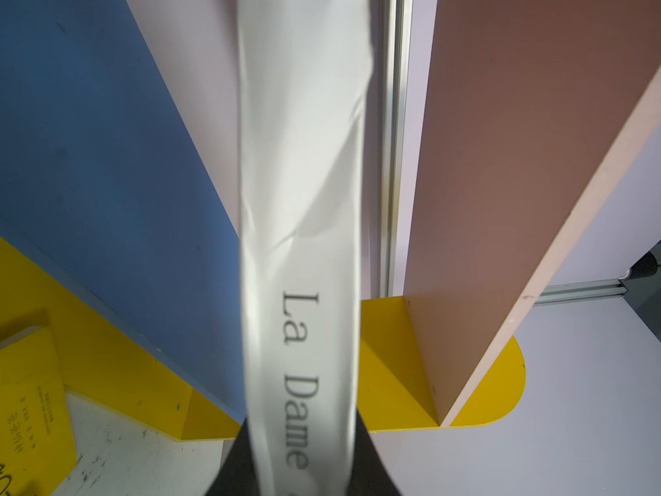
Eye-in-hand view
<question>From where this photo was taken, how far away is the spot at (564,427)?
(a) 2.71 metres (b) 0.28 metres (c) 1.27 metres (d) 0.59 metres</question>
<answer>d</answer>
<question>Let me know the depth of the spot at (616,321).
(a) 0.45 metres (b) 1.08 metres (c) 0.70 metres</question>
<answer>c</answer>
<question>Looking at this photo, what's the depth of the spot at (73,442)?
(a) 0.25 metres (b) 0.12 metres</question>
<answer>a</answer>
